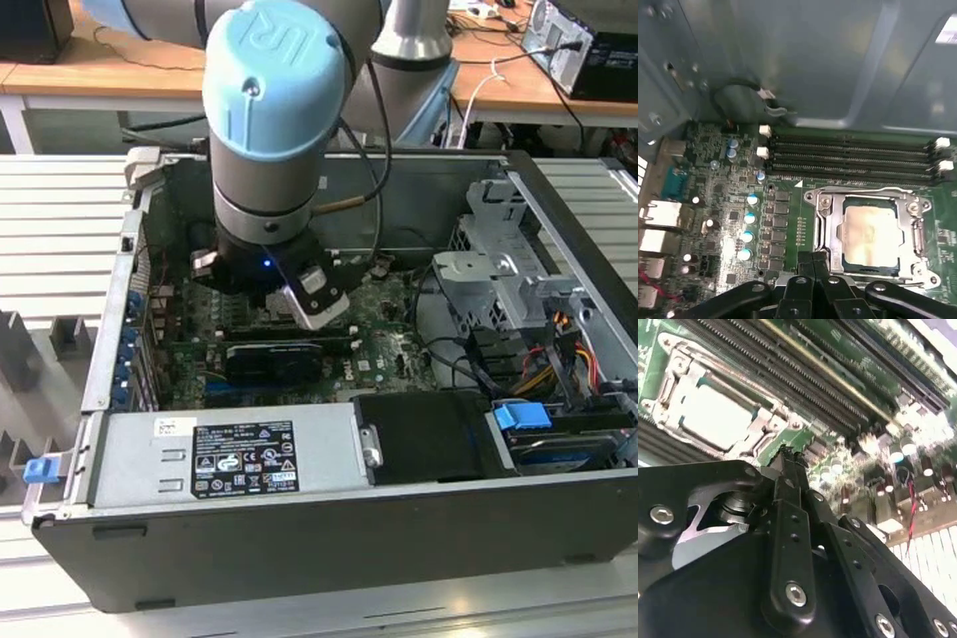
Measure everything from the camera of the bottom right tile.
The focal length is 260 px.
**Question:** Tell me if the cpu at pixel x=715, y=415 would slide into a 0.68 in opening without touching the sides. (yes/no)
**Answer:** no

